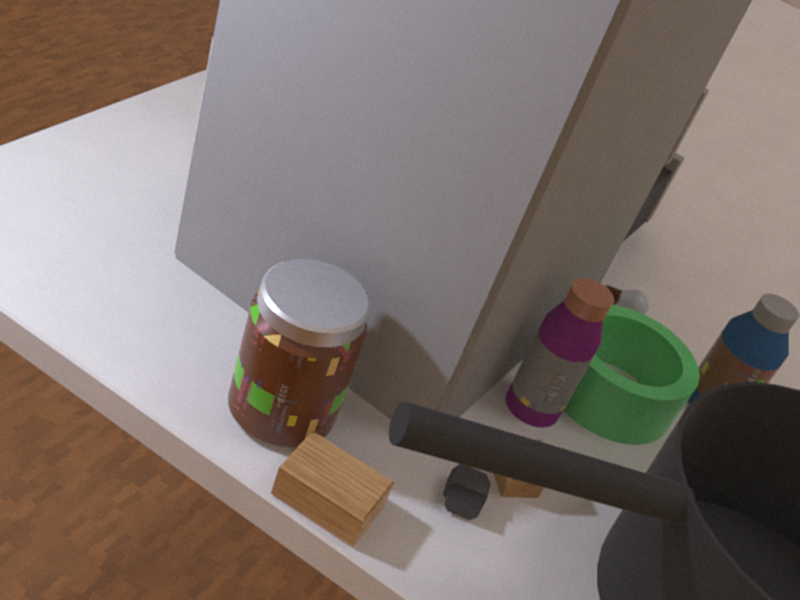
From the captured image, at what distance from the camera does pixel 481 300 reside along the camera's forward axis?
0.570 metres

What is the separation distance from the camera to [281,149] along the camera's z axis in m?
0.615

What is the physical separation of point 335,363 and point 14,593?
867 mm

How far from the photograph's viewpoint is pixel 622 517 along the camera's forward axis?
0.594 meters

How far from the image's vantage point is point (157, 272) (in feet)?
2.296

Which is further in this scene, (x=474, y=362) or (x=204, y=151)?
(x=204, y=151)

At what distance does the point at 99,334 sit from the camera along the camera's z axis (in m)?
0.636

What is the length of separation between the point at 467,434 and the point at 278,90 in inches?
10.27

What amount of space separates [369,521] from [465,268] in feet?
0.524

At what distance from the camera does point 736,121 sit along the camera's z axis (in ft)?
4.130

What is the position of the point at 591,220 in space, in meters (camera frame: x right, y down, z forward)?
(0.132, -0.055, 0.661)

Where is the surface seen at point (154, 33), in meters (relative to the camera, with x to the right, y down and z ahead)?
(-0.634, -0.689, 2.481)

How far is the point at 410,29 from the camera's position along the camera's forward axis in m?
0.526

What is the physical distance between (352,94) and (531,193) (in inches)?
4.94

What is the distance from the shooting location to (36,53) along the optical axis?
223.8 centimetres

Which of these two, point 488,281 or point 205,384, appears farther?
point 205,384

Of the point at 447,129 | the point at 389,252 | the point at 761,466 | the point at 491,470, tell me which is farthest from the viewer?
the point at 761,466

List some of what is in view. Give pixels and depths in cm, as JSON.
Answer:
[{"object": "block", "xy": [332, 488], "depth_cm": 55.7}]
